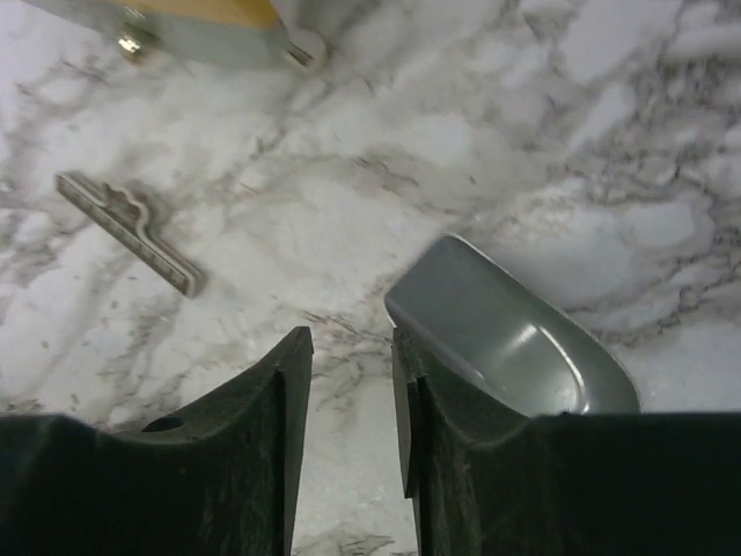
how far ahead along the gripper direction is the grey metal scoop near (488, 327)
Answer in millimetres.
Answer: 53
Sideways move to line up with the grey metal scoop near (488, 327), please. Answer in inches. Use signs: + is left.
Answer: -3
